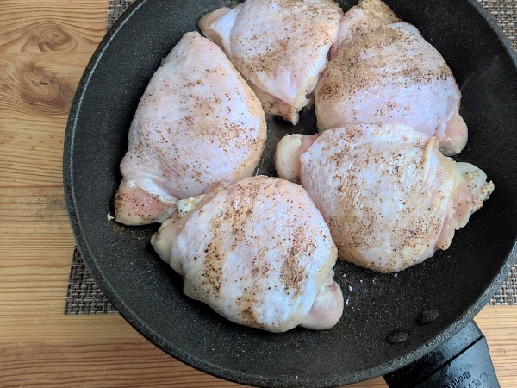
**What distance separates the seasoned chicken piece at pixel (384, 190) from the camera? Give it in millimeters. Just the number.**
441

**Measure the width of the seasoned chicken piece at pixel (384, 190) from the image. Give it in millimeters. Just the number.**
103

